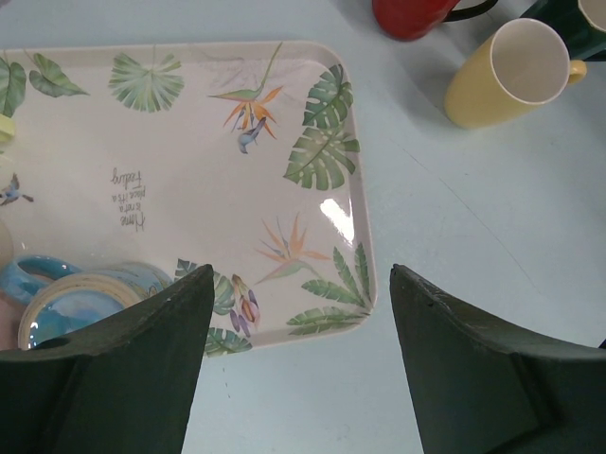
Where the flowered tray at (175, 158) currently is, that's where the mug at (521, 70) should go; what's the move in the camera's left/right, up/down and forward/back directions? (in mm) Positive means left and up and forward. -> (351, -93, -10)
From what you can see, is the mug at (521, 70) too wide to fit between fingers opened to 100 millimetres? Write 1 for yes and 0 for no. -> 0
